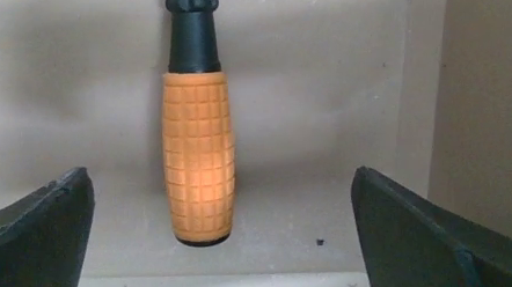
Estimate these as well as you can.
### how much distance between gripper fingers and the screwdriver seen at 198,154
1.3 cm

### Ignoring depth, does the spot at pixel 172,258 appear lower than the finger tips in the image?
yes

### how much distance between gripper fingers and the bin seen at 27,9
8.3 cm

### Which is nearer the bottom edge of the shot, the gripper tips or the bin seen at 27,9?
the gripper tips

